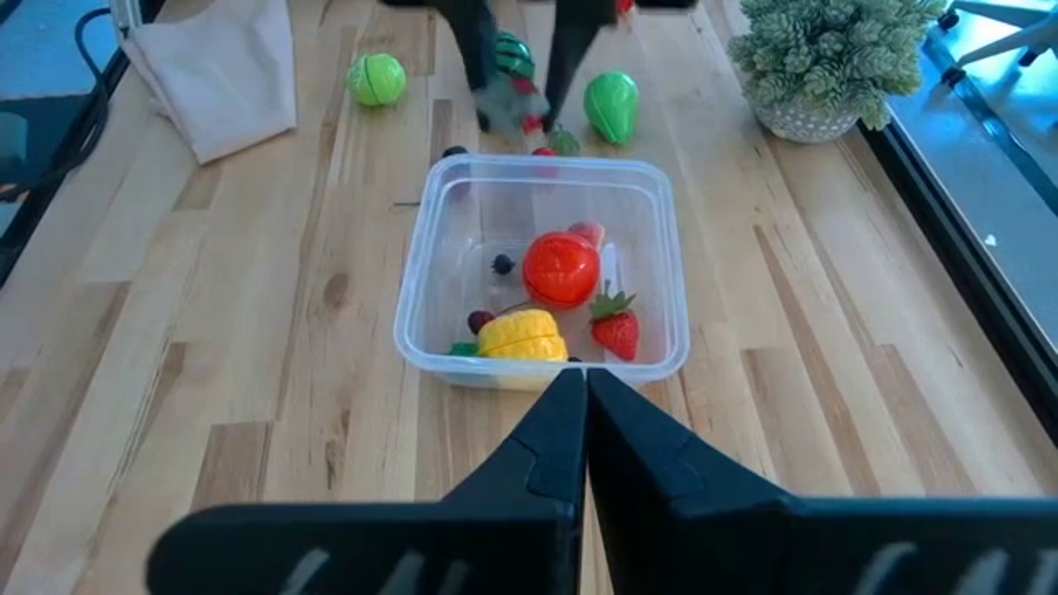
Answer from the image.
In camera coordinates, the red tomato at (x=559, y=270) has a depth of 37 centimetres.
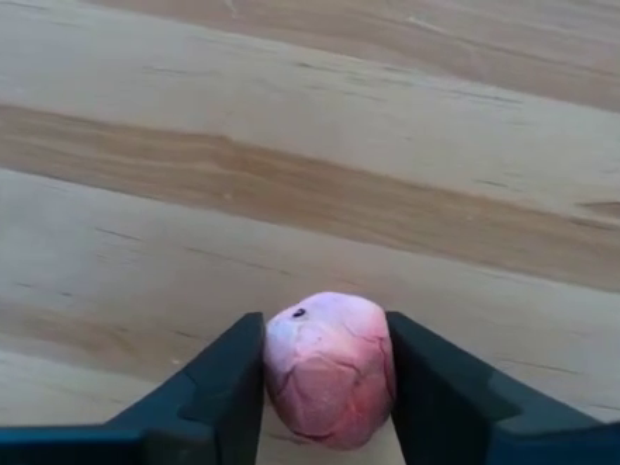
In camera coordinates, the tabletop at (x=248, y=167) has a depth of 11 centimetres.
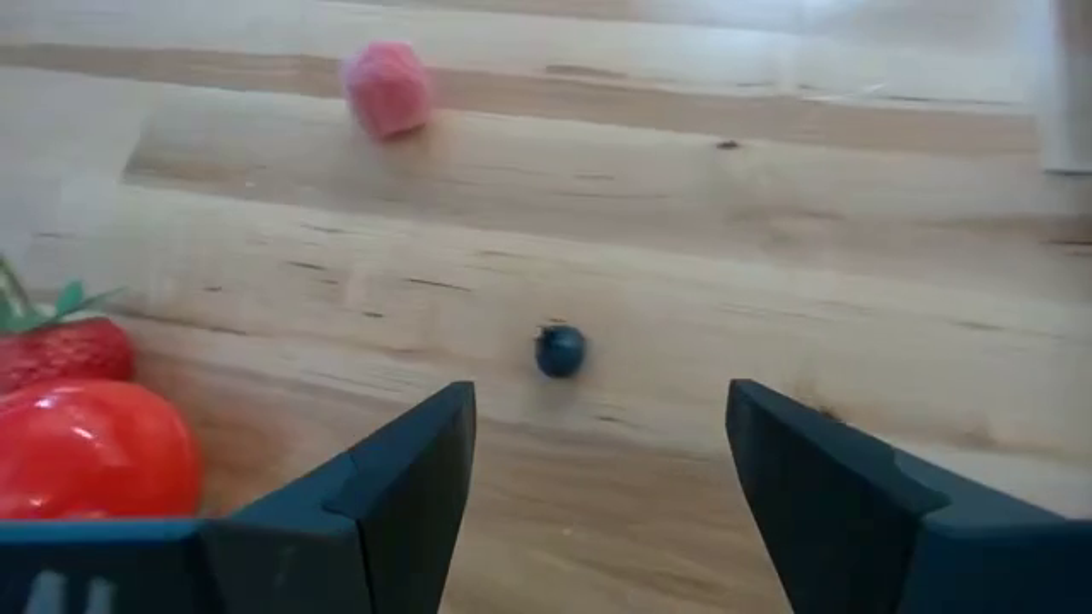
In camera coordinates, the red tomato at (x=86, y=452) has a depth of 12 centimetres.
